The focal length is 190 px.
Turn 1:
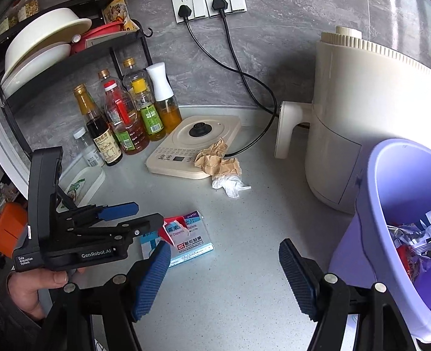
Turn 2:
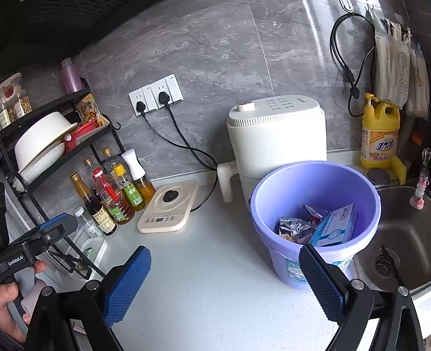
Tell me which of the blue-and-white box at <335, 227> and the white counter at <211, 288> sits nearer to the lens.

blue-and-white box

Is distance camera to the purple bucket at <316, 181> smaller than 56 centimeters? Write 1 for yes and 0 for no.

1

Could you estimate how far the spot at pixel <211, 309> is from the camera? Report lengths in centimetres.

28.5

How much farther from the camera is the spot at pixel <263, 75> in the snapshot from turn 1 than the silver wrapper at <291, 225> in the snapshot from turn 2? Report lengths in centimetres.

6.8

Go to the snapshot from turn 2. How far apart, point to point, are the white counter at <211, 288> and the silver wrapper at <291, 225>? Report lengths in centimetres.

19.9

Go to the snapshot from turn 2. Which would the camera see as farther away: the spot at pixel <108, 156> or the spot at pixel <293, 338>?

spot at pixel <108, 156>

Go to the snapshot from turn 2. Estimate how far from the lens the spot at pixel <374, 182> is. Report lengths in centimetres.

39.8

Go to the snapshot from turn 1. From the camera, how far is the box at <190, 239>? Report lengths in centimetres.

25.2

